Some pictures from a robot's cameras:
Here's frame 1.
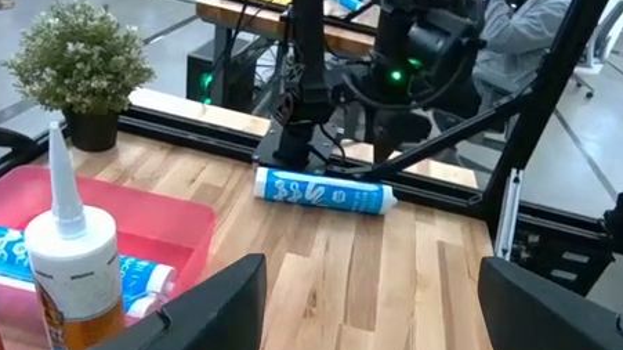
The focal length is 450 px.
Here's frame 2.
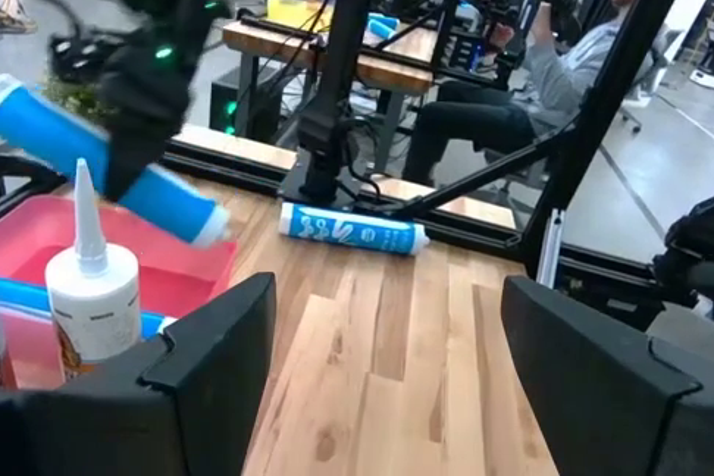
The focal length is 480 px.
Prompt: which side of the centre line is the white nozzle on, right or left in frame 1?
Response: left

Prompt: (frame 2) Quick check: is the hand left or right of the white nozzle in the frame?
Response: right

